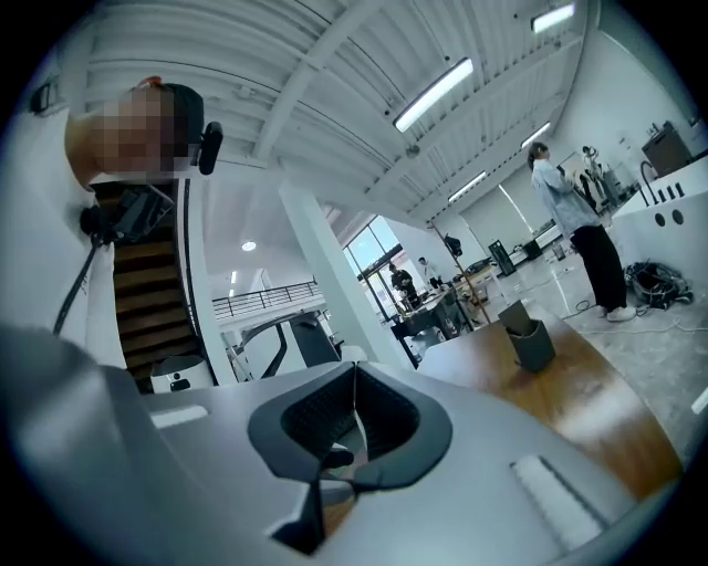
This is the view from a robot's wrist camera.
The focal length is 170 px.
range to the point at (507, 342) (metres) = 0.44
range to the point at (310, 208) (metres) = 1.39
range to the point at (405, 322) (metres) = 1.53
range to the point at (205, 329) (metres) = 0.67
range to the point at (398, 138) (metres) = 1.86
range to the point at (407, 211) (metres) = 4.11
